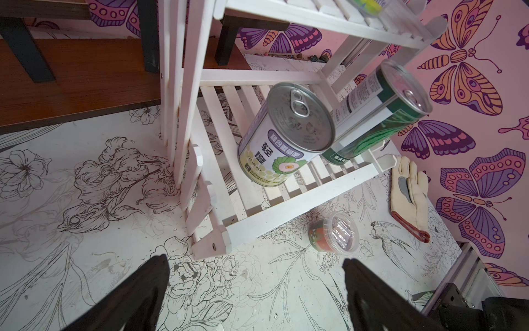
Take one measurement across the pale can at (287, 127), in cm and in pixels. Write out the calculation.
Real size ≈ 10.8 cm
Opposite edges: (239, 163), (321, 102)
Size in the image = sqrt((321 - 239)^2 + (163 - 102)^2) = 102 px
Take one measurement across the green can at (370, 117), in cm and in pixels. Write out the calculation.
Real size ≈ 6.8 cm
Opposite edges: (353, 89), (383, 139)
Size in the image = sqrt((383 - 353)^2 + (139 - 89)^2) = 58 px
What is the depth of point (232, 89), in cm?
26.7
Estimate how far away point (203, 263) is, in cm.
27.8
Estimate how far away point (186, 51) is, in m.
0.126
